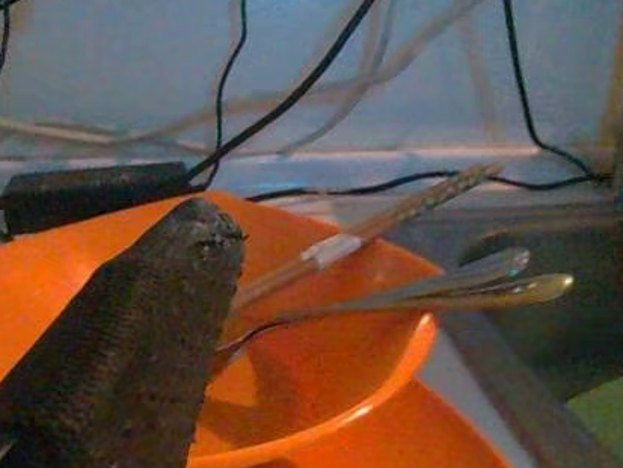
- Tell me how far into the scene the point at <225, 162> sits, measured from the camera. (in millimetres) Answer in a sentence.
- Looking through the camera, the point at <225, 162> is about 529 millimetres away.
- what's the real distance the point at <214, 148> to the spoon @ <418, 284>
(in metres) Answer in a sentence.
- Going straight from the point at <214, 148> to the spoon @ <418, 284> covers 0.307 metres.
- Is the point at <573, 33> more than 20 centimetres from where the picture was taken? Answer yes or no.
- Yes
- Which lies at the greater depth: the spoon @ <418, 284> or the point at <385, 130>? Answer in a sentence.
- Given the spoon @ <418, 284> and the point at <385, 130>, the farther one from the lens is the point at <385, 130>.
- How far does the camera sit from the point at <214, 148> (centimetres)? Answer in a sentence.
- The z-distance from the camera to the point at <214, 148> is 51.7 centimetres.
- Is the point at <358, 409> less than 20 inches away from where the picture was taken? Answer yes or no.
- Yes
